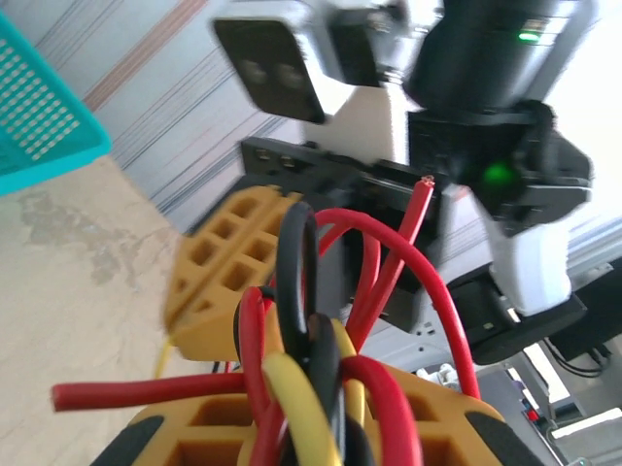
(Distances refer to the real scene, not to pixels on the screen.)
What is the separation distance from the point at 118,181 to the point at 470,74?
0.601 meters

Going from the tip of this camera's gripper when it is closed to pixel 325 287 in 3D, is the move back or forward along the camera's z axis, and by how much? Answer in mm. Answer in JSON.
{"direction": "forward", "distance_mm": 46}

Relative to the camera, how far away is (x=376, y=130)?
150mm

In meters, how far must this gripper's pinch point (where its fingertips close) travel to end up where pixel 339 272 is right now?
0.061

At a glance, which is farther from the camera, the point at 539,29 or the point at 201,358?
the point at 539,29

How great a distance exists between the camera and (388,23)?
0.379 feet

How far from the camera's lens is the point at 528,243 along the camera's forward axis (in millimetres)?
302

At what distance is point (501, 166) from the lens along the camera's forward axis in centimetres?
21.8

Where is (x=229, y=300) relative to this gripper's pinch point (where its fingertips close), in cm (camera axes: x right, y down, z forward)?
(-2.6, -1.2, 2.8)

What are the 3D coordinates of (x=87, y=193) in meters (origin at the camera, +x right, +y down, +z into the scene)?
(-0.324, -0.055, 0.556)

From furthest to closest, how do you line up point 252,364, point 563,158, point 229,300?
point 563,158
point 229,300
point 252,364

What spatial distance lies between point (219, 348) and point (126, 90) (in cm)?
67.8

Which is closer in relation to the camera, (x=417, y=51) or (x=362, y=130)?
(x=362, y=130)

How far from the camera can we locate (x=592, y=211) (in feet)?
2.375

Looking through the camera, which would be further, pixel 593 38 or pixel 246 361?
pixel 593 38

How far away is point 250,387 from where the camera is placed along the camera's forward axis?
0.068 m

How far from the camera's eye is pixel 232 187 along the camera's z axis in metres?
0.155

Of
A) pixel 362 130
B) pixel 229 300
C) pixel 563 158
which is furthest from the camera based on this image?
pixel 563 158

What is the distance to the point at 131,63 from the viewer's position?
2.126 ft

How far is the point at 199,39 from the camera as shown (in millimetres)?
628

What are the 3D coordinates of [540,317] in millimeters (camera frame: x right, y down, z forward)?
(249, 93, 400)

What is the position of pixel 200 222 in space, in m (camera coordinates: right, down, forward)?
(-0.042, -0.003, 0.148)

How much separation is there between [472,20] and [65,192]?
545 mm

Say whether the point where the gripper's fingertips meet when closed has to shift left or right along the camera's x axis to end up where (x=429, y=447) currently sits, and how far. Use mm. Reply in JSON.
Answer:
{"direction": "right", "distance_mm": 18}

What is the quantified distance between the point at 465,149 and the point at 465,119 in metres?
0.028

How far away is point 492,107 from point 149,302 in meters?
0.507

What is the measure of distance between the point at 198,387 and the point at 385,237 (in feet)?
0.169
